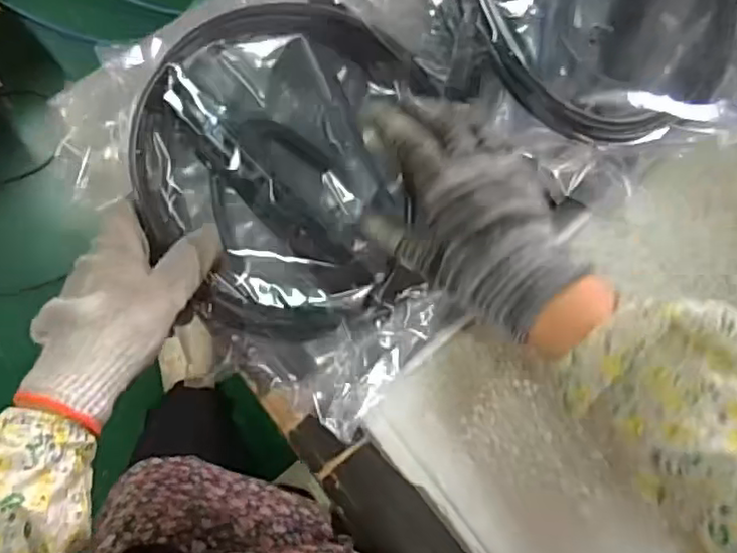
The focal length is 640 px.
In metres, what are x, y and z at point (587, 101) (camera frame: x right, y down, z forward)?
(0.142, -0.117, 0.439)

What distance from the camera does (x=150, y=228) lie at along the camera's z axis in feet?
1.348

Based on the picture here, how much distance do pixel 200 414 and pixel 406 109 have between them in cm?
89.3

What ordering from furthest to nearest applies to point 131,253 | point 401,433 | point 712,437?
1. point 401,433
2. point 131,253
3. point 712,437

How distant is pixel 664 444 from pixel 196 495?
52.4cm

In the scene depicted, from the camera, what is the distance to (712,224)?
576 millimetres

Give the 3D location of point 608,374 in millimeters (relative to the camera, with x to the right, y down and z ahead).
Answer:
(111, 45, 326)

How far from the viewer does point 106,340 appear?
34.2cm

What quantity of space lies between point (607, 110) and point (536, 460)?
26.8cm

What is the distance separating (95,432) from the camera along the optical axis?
1.129 ft

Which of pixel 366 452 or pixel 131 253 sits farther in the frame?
pixel 366 452

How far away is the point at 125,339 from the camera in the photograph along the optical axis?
350mm

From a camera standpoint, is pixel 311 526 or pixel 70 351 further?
pixel 311 526

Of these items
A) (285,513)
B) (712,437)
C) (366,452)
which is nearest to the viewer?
(712,437)

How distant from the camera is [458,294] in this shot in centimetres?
37.1

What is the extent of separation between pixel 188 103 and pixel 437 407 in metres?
0.289

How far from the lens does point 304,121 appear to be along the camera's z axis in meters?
0.474

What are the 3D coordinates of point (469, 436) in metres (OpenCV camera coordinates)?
(0.073, 0.120, 0.517)

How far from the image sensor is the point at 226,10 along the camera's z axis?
0.452 meters

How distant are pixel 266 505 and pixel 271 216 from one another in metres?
0.441

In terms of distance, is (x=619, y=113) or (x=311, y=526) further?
(x=311, y=526)

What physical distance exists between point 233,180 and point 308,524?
481 mm

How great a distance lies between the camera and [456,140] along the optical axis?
1.242 ft
